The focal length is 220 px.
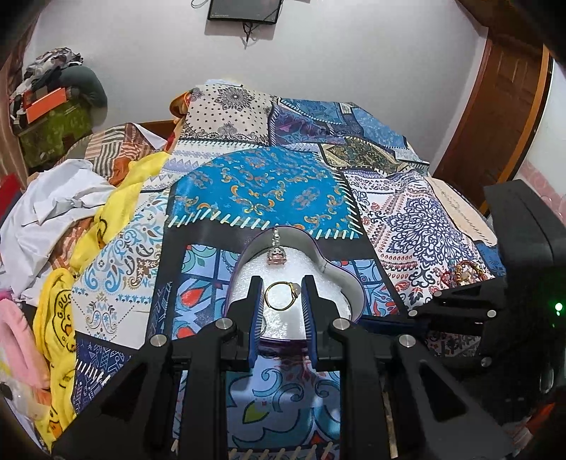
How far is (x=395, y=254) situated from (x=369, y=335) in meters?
0.174

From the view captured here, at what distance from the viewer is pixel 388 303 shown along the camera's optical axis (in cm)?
17.6

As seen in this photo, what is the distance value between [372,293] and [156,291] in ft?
0.653

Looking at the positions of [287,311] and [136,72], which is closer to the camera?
[287,311]

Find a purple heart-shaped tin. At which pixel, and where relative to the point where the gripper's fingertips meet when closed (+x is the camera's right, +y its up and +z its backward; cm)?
(354, 283), offset (5.3, -0.7, -2.2)

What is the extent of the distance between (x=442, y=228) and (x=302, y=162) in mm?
250

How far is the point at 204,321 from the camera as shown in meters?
0.143

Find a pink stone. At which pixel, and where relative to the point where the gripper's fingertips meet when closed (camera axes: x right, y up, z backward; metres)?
(277,252), offset (-0.005, 0.016, -0.039)

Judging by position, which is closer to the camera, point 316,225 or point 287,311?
point 287,311

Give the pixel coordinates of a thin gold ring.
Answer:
(281, 296)

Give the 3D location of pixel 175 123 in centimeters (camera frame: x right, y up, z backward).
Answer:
(-40.7, 39.3, -67.5)

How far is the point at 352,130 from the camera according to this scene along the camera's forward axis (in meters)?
0.660

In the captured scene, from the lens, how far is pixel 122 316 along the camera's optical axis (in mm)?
150

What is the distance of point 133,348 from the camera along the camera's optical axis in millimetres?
133

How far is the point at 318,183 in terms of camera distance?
28.8cm

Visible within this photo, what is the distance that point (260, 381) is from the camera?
0.119m

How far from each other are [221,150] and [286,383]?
46.1cm

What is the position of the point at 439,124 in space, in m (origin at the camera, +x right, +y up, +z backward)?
(1.506, 1.005, -1.529)

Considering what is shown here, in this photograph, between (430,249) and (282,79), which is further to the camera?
(282,79)

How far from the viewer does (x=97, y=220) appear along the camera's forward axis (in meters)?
0.265

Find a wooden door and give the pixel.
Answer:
[495,117]
